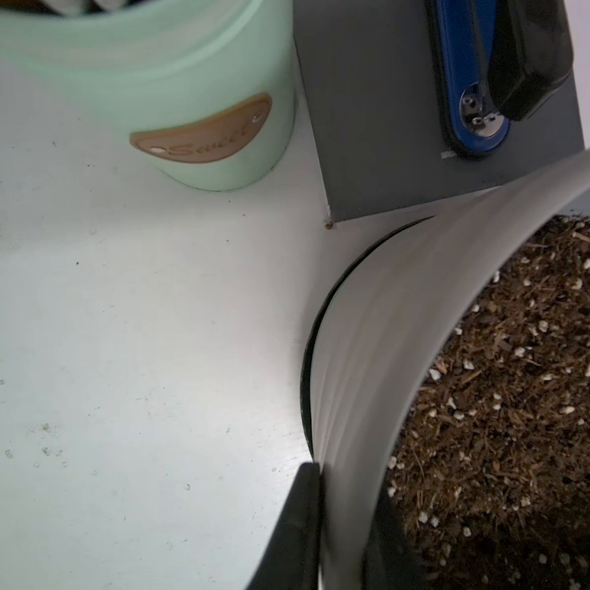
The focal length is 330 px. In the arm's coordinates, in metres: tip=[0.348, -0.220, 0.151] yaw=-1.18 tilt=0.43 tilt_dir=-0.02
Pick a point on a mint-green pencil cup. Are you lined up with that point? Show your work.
Mint-green pencil cup: pixel (181, 70)
Going straight down, the gripper lands at: (341, 479)
Gap right in the image: about -0.043 m
Gap up in the image: about 0.109 m
Image right, in the arm's axes = (cos(yaw), sin(yaw)) = (cos(-1.18), sin(-1.18)) = (0.381, -0.925)
Image up, in the arm's axes = (-sin(yaw), cos(yaw)) = (0.925, 0.381)
Move = gap right * image right + gap up * image up = -0.043 * (0.381, -0.925) + 0.109 * (0.925, 0.381) = (0.084, 0.081) m
Goal = tip + move = (0.348, -0.220) + (0.084, 0.081) = (0.432, -0.139) m
Distance to move = sqrt(0.084^2 + 0.081^2) = 0.117 m
Lined up (within 0.02 m)? 0.117 >= 0.02, so no
